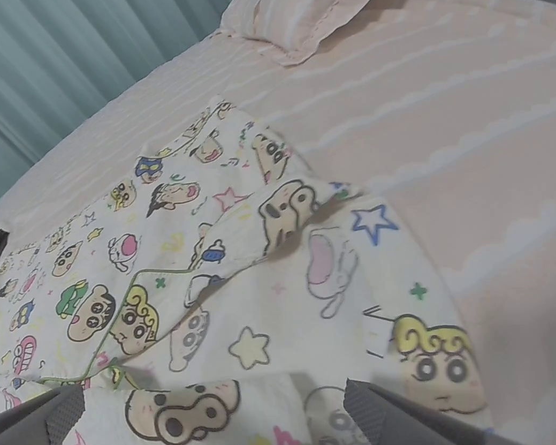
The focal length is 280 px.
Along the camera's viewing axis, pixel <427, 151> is 19.5 centimetres out.
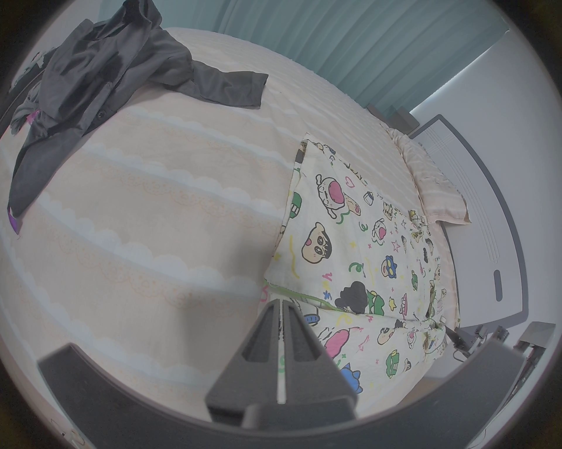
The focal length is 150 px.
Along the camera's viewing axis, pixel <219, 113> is 17.8 centimetres out.
